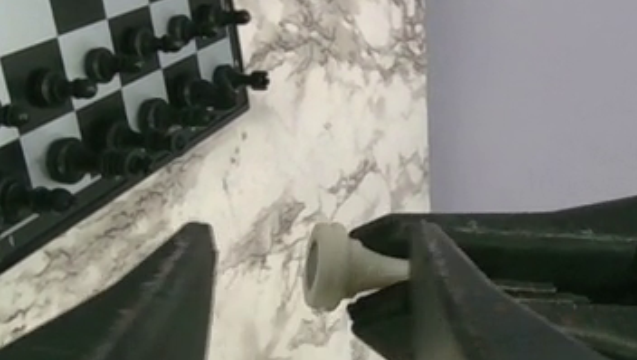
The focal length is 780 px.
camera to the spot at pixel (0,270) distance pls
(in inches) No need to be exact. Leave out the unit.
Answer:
12
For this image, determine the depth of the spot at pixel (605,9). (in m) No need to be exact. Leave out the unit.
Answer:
0.75
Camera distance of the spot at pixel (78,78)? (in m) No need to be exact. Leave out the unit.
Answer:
0.32
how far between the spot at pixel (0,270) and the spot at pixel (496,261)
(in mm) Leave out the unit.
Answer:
207
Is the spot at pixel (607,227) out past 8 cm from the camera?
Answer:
Yes.
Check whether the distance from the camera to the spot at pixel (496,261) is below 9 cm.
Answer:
No.
